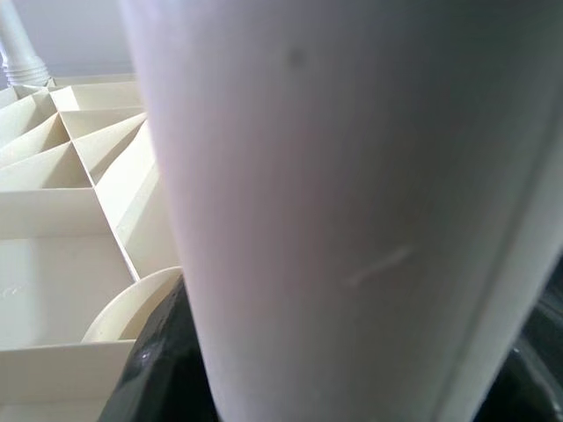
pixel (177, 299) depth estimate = 6.9 cm
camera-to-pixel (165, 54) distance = 4.8 cm
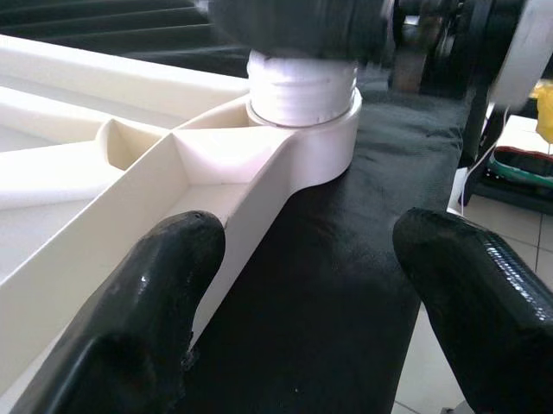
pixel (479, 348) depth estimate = 6.6 cm
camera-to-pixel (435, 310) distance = 8.0 cm
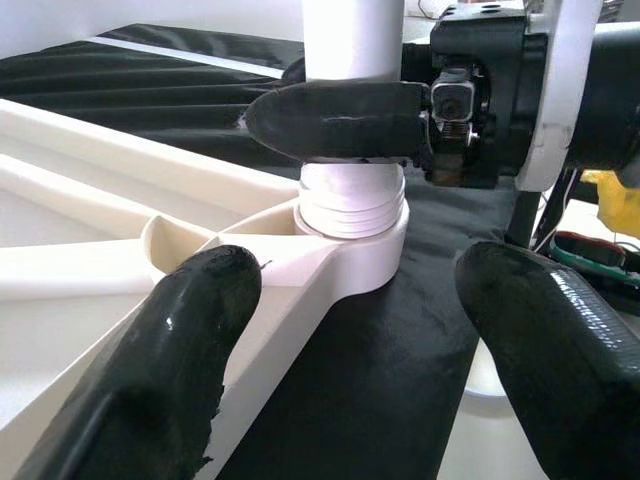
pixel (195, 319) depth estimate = 7.0 cm
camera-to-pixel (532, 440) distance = 7.1 cm
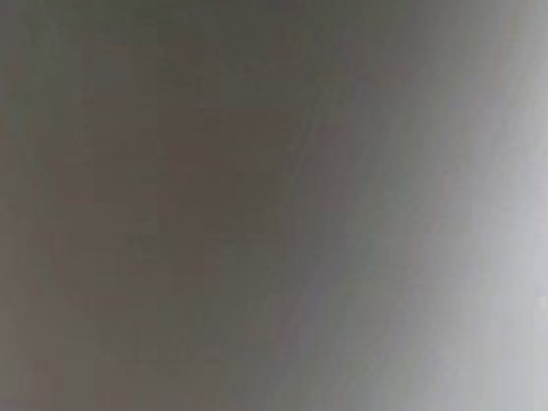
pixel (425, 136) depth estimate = 5.0 cm
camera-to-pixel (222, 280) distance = 5.0 cm
